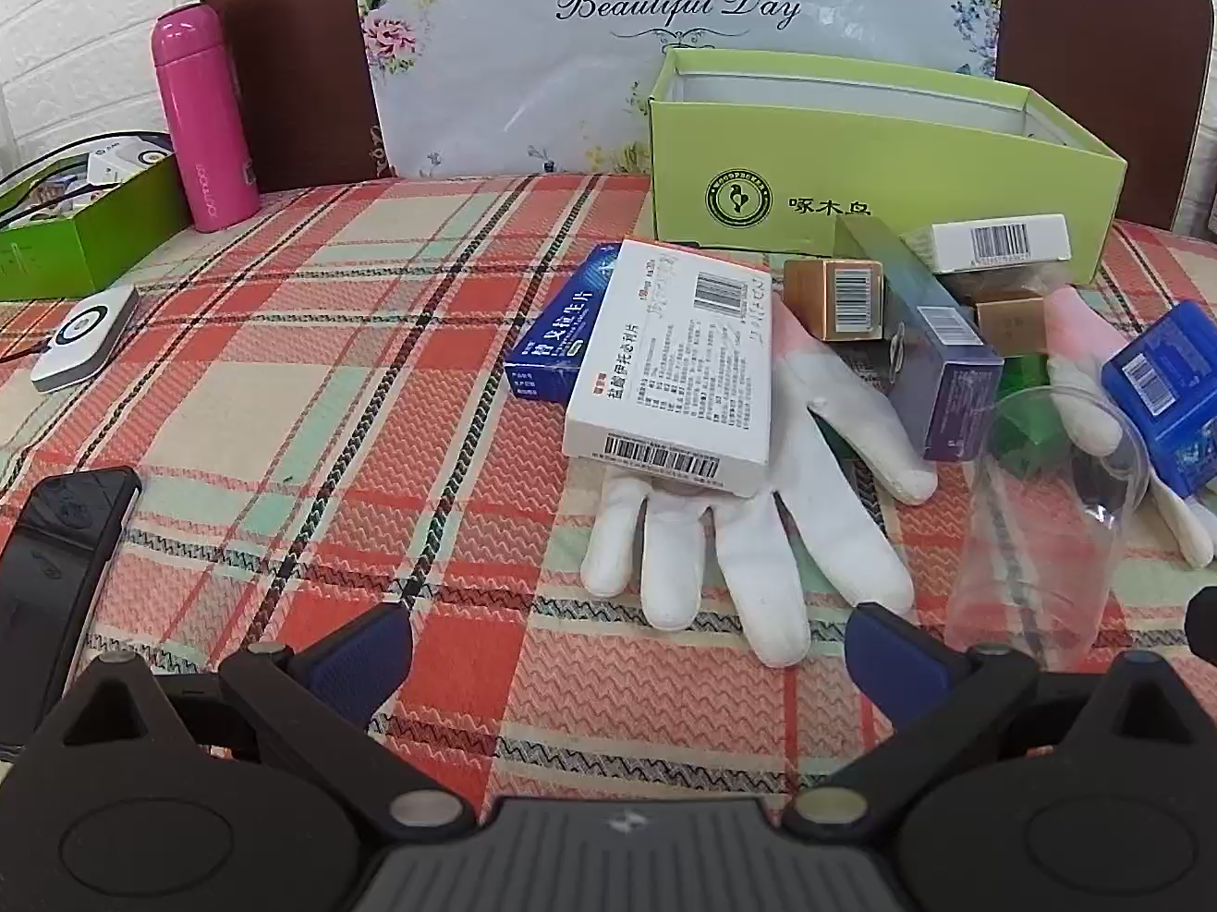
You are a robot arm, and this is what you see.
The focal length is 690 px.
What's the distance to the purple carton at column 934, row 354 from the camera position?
Along the camera's viewing axis, the purple carton at column 934, row 354 is 20.1 cm out.

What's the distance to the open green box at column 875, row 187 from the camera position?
Along the camera's viewing axis, the open green box at column 875, row 187 is 33.7 cm out.

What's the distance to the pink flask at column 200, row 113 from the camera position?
Along the camera's viewing axis, the pink flask at column 200, row 113 is 42.9 cm out.

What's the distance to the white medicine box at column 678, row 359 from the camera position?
Along the camera's viewing axis, the white medicine box at column 678, row 359 is 23.9 cm out.

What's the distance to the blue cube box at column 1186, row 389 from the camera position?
Along the camera's viewing axis, the blue cube box at column 1186, row 389 is 20.3 cm out.

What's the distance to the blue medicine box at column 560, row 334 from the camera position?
Along the camera's viewing axis, the blue medicine box at column 560, row 334 is 28.8 cm out.

